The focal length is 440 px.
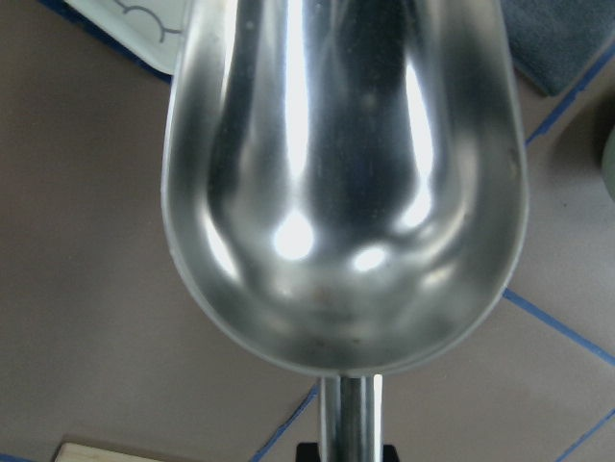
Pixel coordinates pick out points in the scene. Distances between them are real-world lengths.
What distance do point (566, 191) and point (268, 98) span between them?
370mm

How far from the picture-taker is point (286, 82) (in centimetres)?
13.8

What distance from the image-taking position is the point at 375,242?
135 millimetres

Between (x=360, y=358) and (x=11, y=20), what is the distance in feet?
0.977

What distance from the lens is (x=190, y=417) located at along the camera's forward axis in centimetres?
44.7

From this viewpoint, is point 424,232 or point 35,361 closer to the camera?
point 424,232

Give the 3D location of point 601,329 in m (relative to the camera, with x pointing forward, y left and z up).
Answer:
(0.507, -0.335, -0.114)

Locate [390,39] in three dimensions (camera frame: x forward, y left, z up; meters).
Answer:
(0.144, -0.026, 0.061)

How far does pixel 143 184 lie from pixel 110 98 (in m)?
0.064

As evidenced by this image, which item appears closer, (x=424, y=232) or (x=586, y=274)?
(x=424, y=232)

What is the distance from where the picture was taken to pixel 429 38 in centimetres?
14.5

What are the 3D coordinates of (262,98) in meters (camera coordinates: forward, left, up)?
(0.137, 0.014, 0.040)

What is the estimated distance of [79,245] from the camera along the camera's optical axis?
0.345 m

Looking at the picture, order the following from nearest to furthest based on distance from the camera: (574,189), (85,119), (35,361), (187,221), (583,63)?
(187,221) < (85,119) < (583,63) < (35,361) < (574,189)

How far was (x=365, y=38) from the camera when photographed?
5.63 inches

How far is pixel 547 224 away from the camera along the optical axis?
1.388 ft

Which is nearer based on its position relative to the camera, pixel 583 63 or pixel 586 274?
pixel 583 63

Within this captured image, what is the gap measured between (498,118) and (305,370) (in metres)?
0.105

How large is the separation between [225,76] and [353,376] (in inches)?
3.79

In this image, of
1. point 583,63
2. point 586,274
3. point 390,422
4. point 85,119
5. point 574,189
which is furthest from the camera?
point 390,422

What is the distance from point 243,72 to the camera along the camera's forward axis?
13.8 centimetres

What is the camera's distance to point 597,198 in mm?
421

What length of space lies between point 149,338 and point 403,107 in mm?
337
